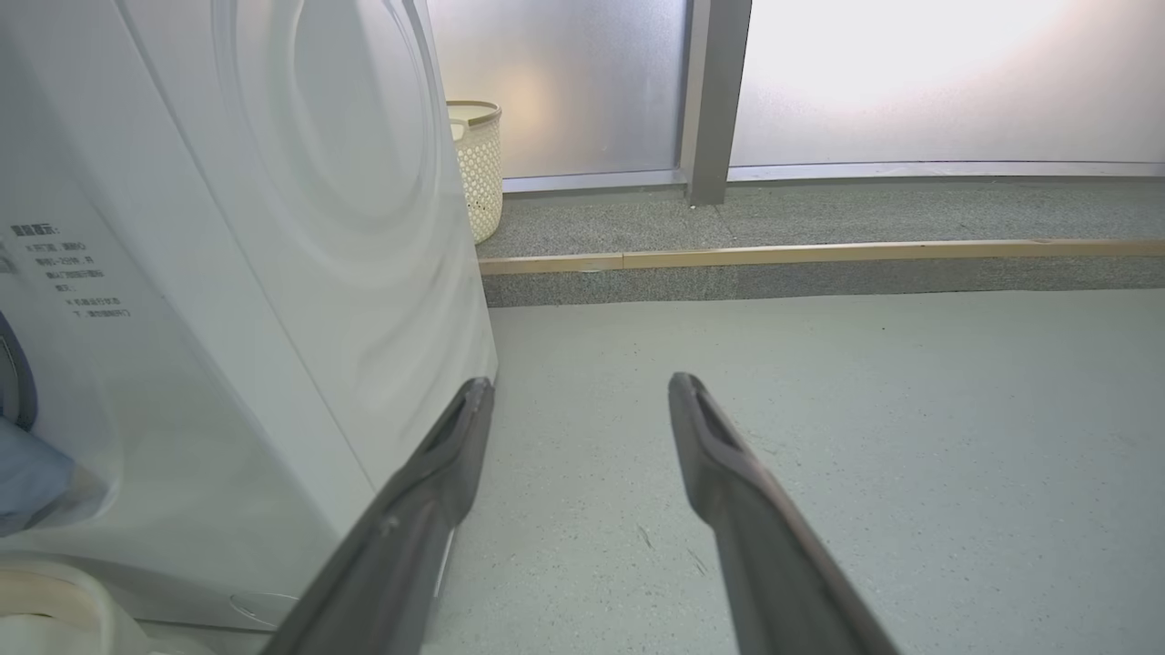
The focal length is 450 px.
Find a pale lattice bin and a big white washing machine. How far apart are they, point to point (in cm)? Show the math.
Pale lattice bin: at (475, 116), depth ~ 84.7 cm
Big white washing machine: at (248, 339), depth ~ 25.4 cm
Gap across the image ~ 40.5 cm
Depth gap = 84.7 - 25.4 = 59.3 cm
Total distance = sqrt(gap across the image**2 + depth gap**2) = sqrt(40.5**2 + 59.3**2) = 71.8 cm
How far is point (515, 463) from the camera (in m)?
0.687
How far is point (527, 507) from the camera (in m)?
0.623
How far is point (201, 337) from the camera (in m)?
0.223
